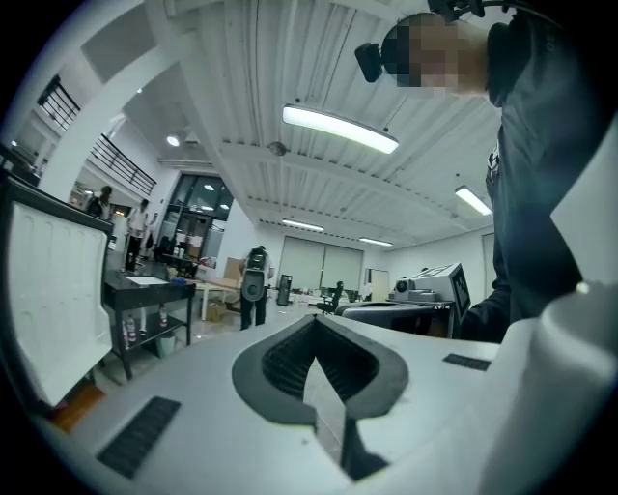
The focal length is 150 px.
Ranking the point at (282,149) and the point at (378,178) by distance from the camera, which comes out farther?

The point at (378,178)

Ranking the point at (346,113) and the point at (311,164) by distance from the camera, which comes out farther?

The point at (311,164)

Ranking the point at (274,195) and the point at (325,129) by distance from the camera, which comes out farther?

The point at (274,195)

Find the distance between the point at (240,183) and the camera.

2.85 meters

